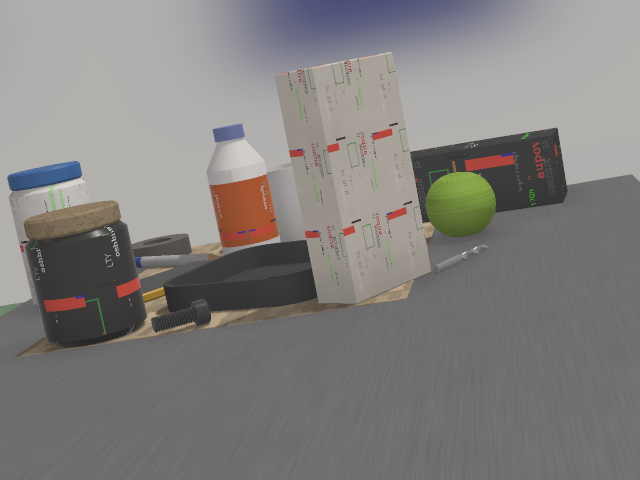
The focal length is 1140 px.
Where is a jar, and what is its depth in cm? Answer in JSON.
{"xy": [84, 274], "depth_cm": 84.3}
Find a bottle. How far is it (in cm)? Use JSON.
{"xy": [240, 192], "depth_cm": 109.7}
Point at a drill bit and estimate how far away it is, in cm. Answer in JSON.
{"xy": [458, 259], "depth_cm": 89.1}
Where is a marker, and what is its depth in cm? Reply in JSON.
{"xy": [172, 260], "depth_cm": 115.1}
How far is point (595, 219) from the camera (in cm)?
97.3
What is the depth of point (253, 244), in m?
1.105
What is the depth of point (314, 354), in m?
0.703
